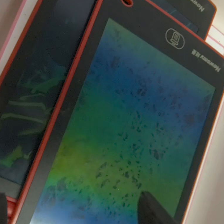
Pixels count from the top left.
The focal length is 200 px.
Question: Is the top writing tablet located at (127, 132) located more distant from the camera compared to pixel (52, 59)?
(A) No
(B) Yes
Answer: B

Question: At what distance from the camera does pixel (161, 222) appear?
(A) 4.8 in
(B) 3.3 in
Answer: B

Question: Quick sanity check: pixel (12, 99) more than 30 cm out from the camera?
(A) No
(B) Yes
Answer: A

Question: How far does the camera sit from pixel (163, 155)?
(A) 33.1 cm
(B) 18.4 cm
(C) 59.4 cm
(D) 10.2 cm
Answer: B

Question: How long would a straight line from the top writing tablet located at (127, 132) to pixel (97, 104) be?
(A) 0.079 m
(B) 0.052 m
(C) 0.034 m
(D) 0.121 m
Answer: C

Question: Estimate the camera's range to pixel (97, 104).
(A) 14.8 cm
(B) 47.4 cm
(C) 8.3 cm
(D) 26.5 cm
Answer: A

